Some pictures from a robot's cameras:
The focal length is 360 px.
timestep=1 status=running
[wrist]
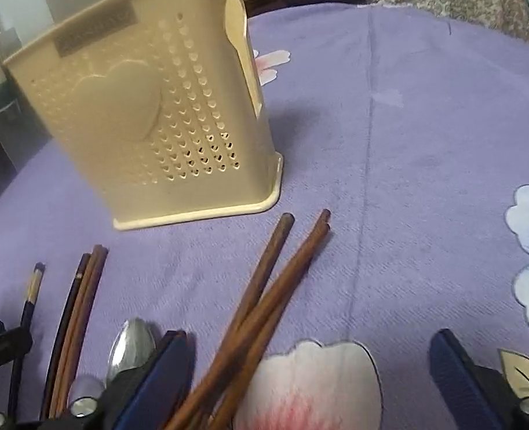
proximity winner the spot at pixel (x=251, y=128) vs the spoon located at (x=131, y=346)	spoon located at (x=131, y=346)
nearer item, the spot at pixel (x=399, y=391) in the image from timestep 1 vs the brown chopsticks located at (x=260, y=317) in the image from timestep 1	spot at pixel (x=399, y=391) in the image from timestep 1
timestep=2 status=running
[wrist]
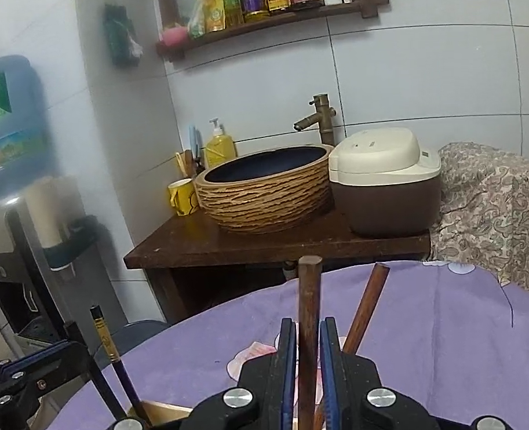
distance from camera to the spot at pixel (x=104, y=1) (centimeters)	87.6
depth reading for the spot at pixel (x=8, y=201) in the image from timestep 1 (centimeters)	38.1
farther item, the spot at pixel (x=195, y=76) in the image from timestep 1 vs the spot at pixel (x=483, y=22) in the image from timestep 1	spot at pixel (x=483, y=22) in the image from timestep 1
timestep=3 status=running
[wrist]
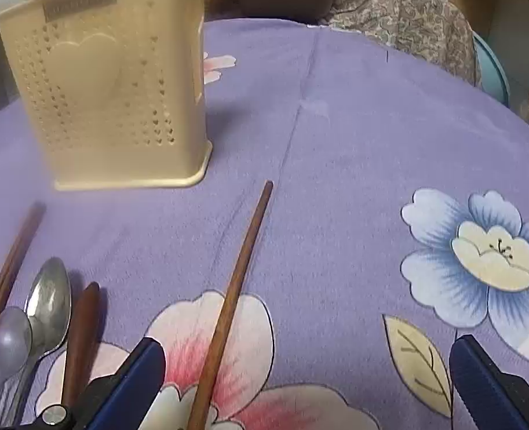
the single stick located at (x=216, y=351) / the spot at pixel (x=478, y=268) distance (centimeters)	16.2
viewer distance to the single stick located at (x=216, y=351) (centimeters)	16.2
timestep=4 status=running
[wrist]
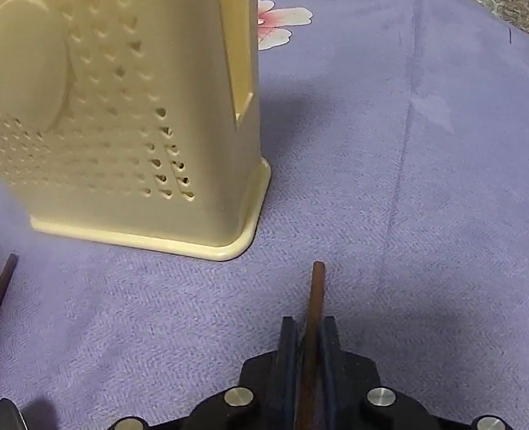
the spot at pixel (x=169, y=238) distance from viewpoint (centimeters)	15.2
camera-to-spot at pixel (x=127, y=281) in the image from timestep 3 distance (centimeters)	19.5
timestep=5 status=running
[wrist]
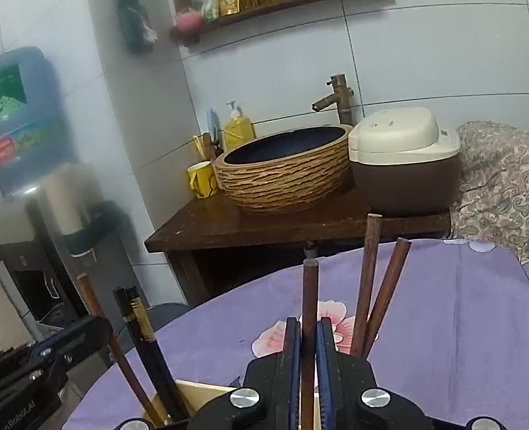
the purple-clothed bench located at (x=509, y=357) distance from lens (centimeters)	30.7
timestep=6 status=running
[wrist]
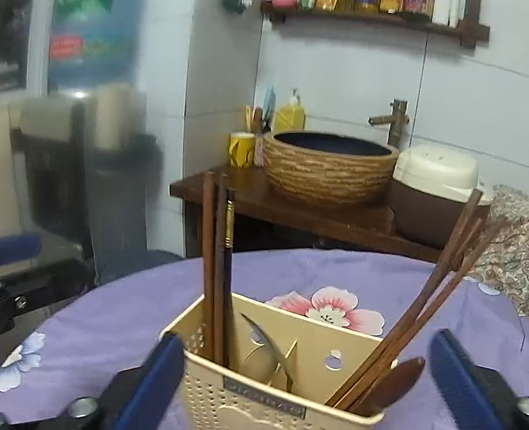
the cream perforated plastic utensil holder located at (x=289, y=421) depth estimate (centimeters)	18.2
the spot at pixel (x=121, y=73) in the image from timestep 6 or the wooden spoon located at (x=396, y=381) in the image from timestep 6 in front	wooden spoon located at (x=396, y=381) in the image from timestep 6
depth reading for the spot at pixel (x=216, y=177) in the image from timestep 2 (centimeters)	101.8
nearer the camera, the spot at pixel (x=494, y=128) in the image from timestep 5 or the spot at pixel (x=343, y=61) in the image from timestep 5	spot at pixel (x=494, y=128) in the image from timestep 5
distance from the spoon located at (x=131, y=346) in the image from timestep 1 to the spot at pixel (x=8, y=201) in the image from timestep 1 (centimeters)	35.8
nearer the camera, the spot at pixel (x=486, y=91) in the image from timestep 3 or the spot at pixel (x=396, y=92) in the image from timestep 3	spot at pixel (x=396, y=92) in the image from timestep 3
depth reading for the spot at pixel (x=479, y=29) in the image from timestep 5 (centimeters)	83.9
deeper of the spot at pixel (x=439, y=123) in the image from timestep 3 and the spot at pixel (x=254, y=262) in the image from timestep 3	spot at pixel (x=439, y=123) in the image from timestep 3
